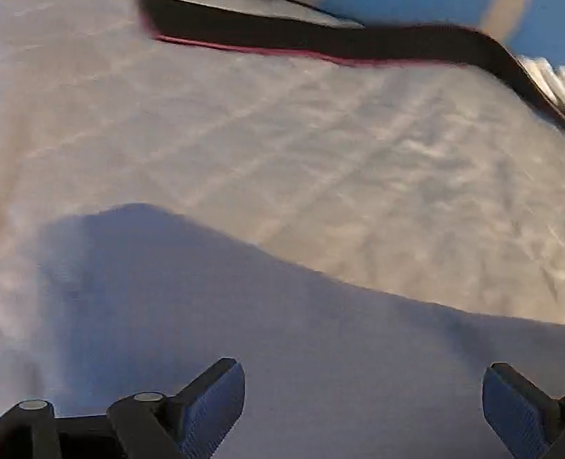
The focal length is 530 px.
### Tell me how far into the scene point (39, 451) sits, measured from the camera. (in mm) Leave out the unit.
77

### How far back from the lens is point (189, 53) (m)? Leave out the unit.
0.405

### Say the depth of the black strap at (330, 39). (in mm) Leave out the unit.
467

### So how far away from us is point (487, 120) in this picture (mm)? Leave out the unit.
483

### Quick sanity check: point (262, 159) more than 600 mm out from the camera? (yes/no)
No

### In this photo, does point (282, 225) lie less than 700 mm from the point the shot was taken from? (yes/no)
Yes

